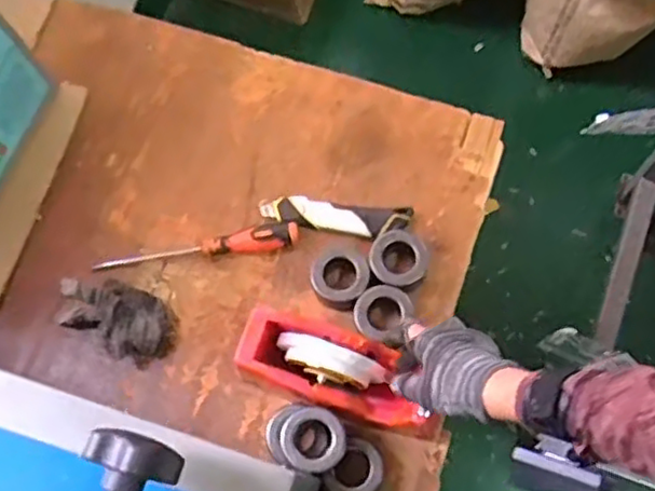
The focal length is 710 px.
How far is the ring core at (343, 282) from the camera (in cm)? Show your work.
Opposite edges: (341, 245), (340, 310)
Physical size across the line of sight: about 7.0 cm
Size in pixels = sqrt((341 - 340)^2 + (310 - 245)^2) = 65 px
Distance from the camera = focal length * physical size / size in pixels = 710 * 7.0 / 65 = 76.5 cm
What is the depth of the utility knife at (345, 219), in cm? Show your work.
Opposite edges: (259, 209), (406, 225)
Physical size across the line of sight: about 16.4 cm
Size in pixels = sqrt((406 - 259)^2 + (225 - 209)^2) = 148 px
Distance from the camera = focal length * physical size / size in pixels = 710 * 16.4 / 148 = 78.7 cm
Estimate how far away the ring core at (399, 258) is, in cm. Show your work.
Opposite edges: (368, 258), (429, 258)
Physical size across the line of sight: about 6.5 cm
Size in pixels = 429 - 368 = 61 px
Distance from the camera = focal length * physical size / size in pixels = 710 * 6.5 / 61 = 75.7 cm
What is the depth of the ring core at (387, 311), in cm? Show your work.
Opposite edges: (352, 314), (414, 314)
Physical size across the line of sight: about 6.5 cm
Size in pixels = 414 - 352 = 62 px
Distance from the camera = focal length * physical size / size in pixels = 710 * 6.5 / 62 = 74.4 cm
